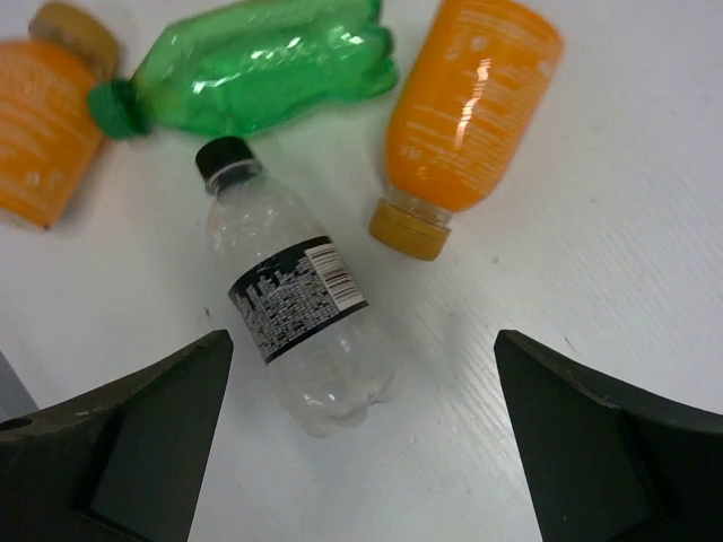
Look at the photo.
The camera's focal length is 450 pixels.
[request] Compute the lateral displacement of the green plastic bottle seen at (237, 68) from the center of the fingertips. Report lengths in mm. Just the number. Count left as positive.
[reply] 61
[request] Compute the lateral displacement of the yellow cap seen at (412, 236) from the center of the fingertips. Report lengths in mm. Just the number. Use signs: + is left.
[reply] -25
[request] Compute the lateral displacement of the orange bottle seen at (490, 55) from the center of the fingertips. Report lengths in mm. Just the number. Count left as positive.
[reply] -56
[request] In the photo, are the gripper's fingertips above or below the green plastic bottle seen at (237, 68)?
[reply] below
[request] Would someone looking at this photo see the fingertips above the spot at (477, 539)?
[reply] yes
